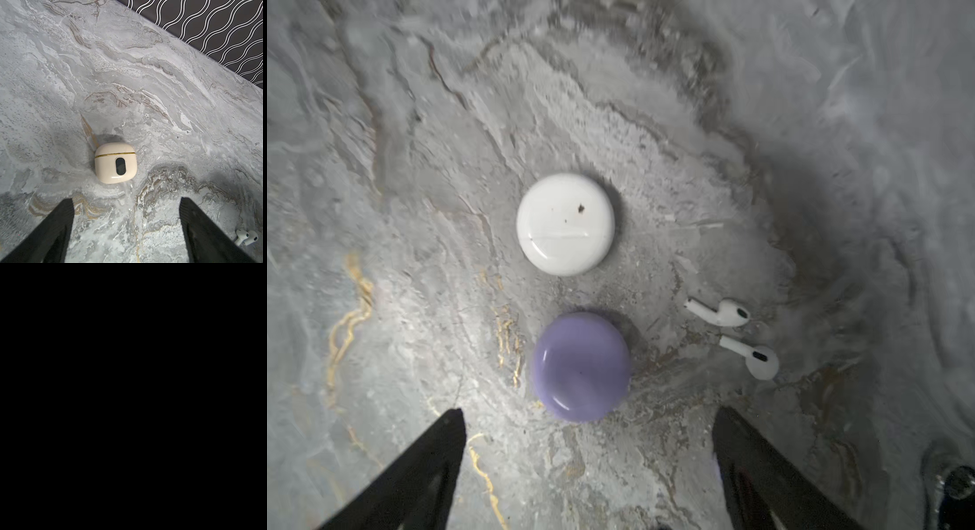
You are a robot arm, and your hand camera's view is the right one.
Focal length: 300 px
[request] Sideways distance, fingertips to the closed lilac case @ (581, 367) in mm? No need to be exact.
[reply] left 2 mm
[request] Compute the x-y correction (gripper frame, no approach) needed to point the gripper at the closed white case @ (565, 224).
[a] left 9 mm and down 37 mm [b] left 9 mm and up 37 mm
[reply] [b]
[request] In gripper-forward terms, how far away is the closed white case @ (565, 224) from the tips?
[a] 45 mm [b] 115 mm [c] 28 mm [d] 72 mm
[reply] [d]
